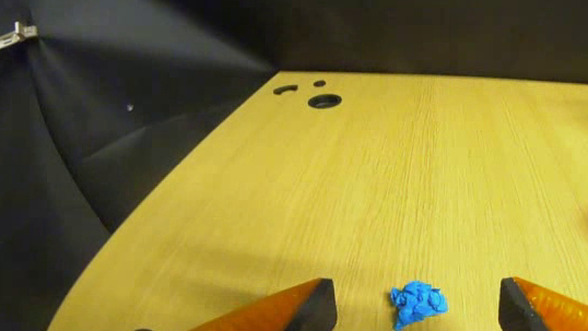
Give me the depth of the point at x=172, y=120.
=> 25.5 inches.
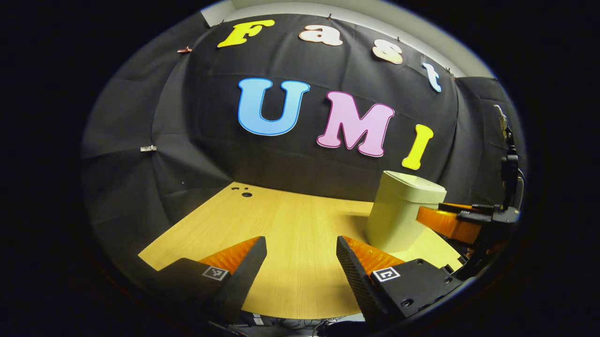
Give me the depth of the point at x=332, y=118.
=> 25.5 inches.
